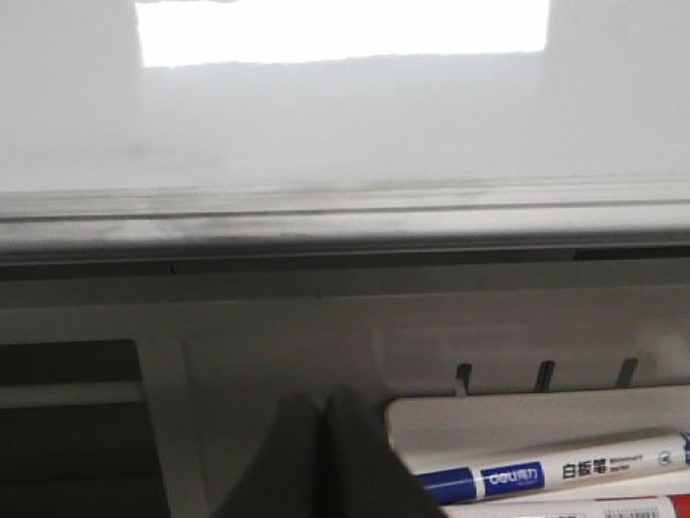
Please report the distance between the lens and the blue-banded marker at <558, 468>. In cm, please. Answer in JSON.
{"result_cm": 33}
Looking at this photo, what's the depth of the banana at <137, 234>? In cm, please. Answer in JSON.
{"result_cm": null}
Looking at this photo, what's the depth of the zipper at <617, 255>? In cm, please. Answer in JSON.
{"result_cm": null}
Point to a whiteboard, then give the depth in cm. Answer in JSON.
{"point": [321, 113], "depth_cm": 27}
